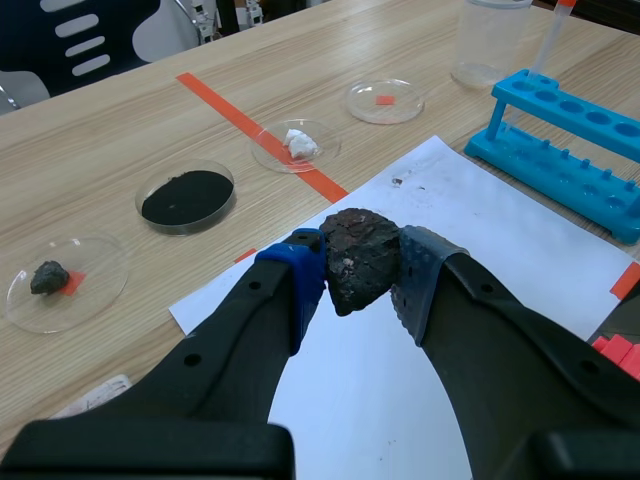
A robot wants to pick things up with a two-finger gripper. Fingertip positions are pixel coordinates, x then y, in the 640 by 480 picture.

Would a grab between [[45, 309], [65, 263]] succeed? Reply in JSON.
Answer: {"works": true}

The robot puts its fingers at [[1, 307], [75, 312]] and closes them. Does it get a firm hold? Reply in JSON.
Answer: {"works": false, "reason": "slips"}

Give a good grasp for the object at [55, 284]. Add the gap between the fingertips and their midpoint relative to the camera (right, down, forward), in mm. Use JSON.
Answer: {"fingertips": [[27, 284], [83, 285]], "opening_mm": 45, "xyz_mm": [-203, 29, 294]}

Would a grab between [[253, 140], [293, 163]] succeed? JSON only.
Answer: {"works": false, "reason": "slips"}

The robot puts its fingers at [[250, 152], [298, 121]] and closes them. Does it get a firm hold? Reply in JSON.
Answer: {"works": false, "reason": "misses"}

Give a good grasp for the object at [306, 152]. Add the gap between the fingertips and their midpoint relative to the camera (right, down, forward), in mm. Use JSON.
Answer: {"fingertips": [[279, 159], [314, 138]], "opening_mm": 48, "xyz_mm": [-26, -99, 397]}

